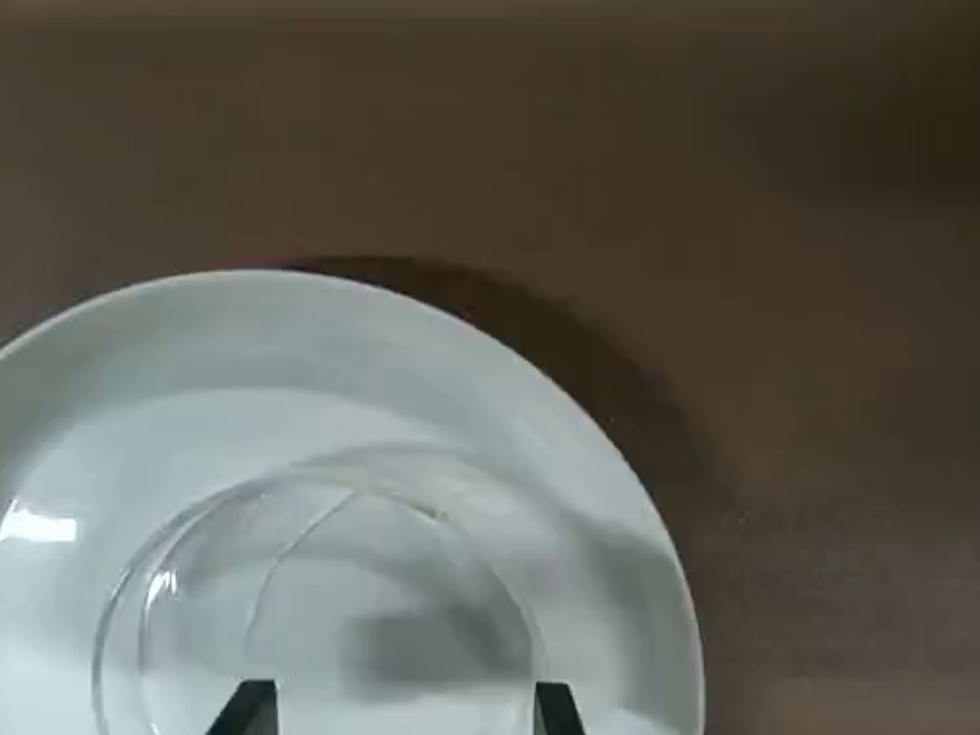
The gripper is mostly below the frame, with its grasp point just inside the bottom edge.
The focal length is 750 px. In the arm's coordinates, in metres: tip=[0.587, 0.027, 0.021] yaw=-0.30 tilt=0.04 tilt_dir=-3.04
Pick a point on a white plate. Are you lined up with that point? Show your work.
White plate: at (170, 392)
Going straight down, the gripper lands at: (416, 677)
Gap right in the image ≈ -0.053 m
Gap up in the image ≈ 0.066 m
Image right, in the arm's axes = (cos(yaw), sin(yaw)) = (cos(-0.30), sin(-0.30)) = (0.955, -0.296)
Image up, in the arm's axes = (-sin(yaw), cos(yaw)) = (0.296, 0.955)
Move = gap right · image right + gap up · image up = -0.053 · (0.955, -0.296) + 0.066 · (0.296, 0.955) = (-0.031, 0.079) m
Goal = tip + move = (0.587, 0.027) + (-0.031, 0.079) = (0.556, 0.106) m
Length of the move = √((-0.031)² + 0.079²) = 0.085 m
Lined up (within 0.02 m)? 0.085 ≥ 0.02, so no
